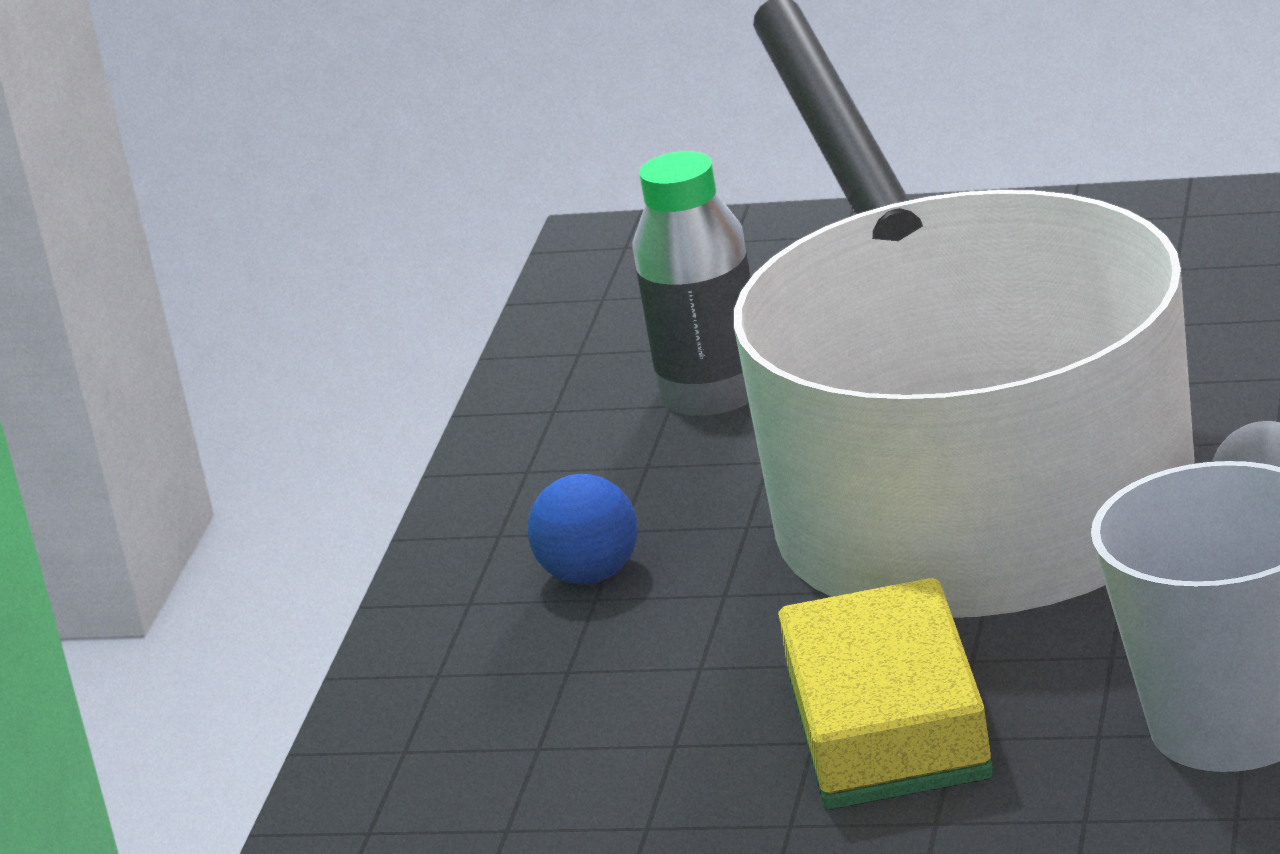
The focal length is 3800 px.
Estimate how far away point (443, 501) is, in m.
1.56
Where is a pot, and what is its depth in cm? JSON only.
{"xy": [950, 326], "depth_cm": 153.8}
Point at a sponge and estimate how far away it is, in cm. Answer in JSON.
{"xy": [885, 693], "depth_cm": 132.1}
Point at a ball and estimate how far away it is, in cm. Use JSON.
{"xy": [582, 529], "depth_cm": 145.3}
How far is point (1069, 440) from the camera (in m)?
1.38
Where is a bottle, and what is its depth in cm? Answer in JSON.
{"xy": [690, 284], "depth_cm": 155.7}
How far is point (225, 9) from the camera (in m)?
4.24
